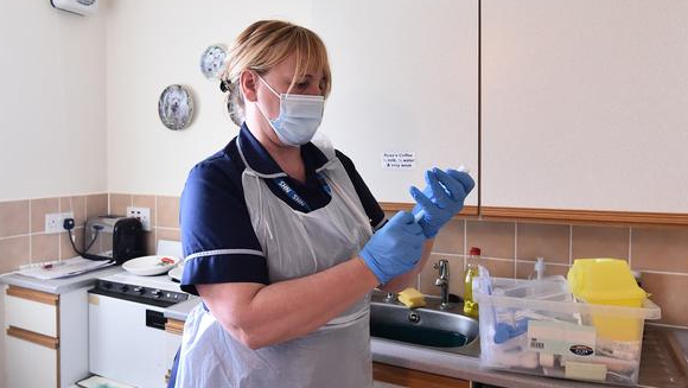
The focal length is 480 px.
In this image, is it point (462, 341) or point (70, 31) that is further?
point (70, 31)

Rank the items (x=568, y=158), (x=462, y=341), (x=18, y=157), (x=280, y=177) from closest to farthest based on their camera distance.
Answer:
(x=280, y=177)
(x=568, y=158)
(x=462, y=341)
(x=18, y=157)

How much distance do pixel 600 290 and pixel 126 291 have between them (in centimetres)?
183

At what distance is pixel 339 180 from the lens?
1174 mm

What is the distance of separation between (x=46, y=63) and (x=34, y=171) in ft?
1.73

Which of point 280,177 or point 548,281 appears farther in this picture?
point 548,281

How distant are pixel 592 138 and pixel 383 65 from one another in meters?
0.65

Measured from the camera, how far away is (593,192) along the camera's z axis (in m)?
1.27

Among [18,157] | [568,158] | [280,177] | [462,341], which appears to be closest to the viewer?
[280,177]

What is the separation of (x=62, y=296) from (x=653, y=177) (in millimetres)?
2205

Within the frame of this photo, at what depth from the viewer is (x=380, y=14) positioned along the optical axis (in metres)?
1.54

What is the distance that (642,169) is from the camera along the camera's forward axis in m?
1.22

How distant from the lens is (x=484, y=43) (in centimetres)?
138

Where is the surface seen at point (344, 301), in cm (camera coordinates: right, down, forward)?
(0, 20, 90)

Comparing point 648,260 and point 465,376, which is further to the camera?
point 648,260

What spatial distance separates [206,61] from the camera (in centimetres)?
232

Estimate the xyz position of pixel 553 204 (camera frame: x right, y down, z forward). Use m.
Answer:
(0.58, 0.03, 1.32)

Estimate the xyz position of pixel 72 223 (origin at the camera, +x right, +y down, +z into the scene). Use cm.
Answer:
(-138, 15, 247)

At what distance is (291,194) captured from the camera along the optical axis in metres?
1.03

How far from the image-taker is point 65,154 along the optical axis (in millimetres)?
2453

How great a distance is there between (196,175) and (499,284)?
2.89ft

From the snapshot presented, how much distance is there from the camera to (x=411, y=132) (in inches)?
59.3

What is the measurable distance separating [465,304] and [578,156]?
2.11ft
